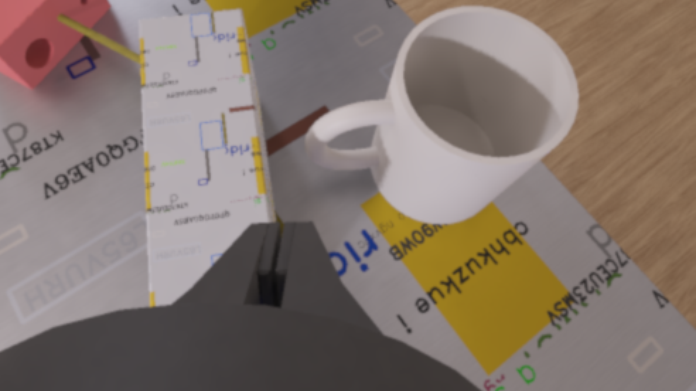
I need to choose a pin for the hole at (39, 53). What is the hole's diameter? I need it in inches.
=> 0.7
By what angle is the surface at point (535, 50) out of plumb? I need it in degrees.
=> 0
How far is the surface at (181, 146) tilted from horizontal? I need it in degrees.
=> 0
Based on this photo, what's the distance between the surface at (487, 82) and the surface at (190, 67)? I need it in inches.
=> 5.7
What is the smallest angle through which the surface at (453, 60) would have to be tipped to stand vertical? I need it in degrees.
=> 0
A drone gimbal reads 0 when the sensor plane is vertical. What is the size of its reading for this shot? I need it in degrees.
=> 71
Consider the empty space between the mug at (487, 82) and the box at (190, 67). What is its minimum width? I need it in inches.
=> 0.7
